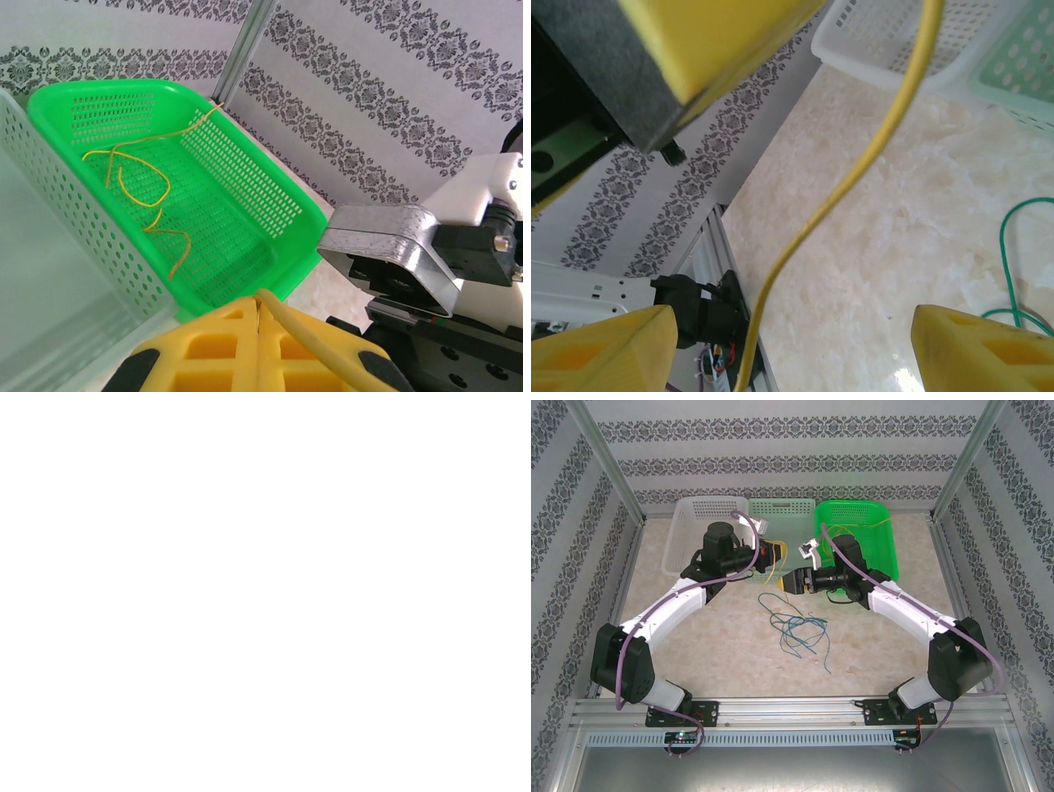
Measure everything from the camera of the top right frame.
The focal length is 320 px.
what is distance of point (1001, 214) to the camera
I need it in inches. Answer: 10.7
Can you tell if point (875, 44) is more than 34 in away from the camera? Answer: No.
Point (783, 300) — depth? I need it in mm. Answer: 448
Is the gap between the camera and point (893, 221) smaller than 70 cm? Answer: Yes.
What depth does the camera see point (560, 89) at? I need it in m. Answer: 0.084
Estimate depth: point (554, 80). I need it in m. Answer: 0.082
